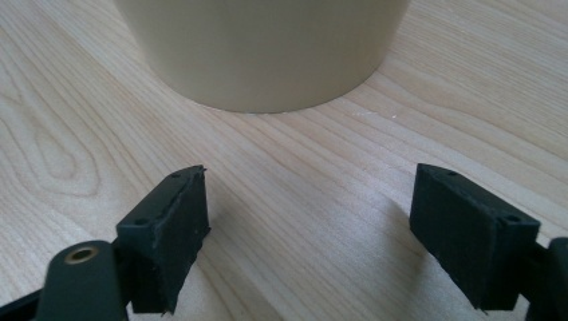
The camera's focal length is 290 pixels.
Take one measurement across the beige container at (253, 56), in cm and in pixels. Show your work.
Real size ≈ 10.3 cm
Opposite edges: (146, 56), (382, 56)
Size in the image = 382 − 146 = 236 px
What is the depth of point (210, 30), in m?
0.092
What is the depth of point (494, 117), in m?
0.126
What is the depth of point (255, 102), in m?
0.121
